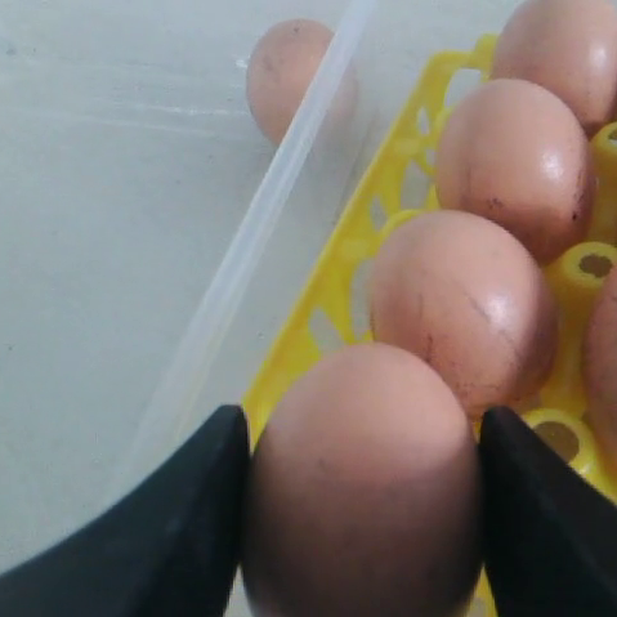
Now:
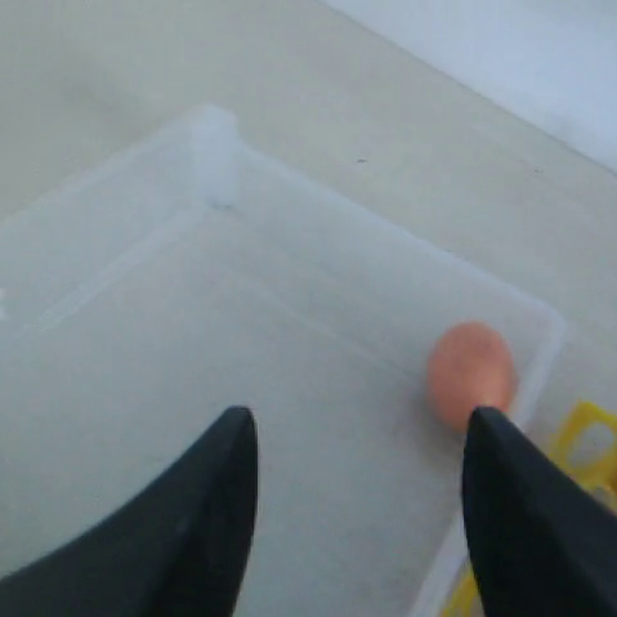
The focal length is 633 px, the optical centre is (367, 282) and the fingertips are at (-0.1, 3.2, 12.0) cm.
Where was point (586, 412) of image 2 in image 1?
[444, 64]
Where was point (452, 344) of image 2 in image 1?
[256, 48]
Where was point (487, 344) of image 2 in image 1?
[296, 29]
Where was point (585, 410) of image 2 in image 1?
[441, 62]
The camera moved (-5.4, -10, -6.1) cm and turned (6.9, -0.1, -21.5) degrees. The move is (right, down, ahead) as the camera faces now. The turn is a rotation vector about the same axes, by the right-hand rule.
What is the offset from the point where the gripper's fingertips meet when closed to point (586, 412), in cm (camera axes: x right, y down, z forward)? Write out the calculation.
Match in image 1: (444, 64)
Lens distortion: small
Corrected for the turn = (444, 64) rotated by (-6.9, 0.1, 21.5) degrees = (501, 186)
Shift in y = 186 − 412 = -226 px
Pixels from centre = 186 − 282 = -96 px
Depth = (focal length × move down − pixels from centre × move ahead) / shift = (633 × (-10) − (-96) × (-6.1)) / (-226) = (-6330 − 585.6) / (-226) = -6915.6 / (-226) = 30.6 cm
Right of the camera = (x − centre x) × depth / focal length = (586 − 367) × 30.6 / 633 = 10.6 cm
Down from the camera = (y − centre y) × depth / focal length = (412 − 282) × 30.6 / 633 = 6.3 cm
From the fingertips = (right, down, depth) − fingertips = (10.6, 6.3, 30.6) − (-0.1, 3.2, 12.0) = (10.7, 3.1, 18.6) cm
Between the fingers? no
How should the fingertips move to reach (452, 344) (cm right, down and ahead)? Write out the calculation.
Match in image 1: (256, 48)
Lens distortion: small
Corrected for the turn = (256, 48) rotated by (-6.9, 0.1, 21.5) degrees = (337, 107)
Shift in y = 107 − 344 = -237 px
Pixels from centre = 107 − 282 = -175 px
Depth = (focal length × move down − pixels from centre × move ahead) / shift = (633 × (-10) − (-175) × (-6.1)) / (-237) = (-6330 − 1067.5) / (-237) = -7397.5 / (-237) = 31.2 cm
Right of the camera = (x − centre x) × depth / focal length = (452 − 367) × 31.2 / 633 = 4.2 cm
Down from the camera = (y − centre y) × depth / focal length = (344 − 282) × 31.2 / 633 = 3.1 cm
From the fingertips = (right, down, depth) − fingertips = (4.2, 3.1, 31.2) − (-0.1, 3.2, 12.0) = (4.3, -0.1, 19.2) cm
Between the fingers? no
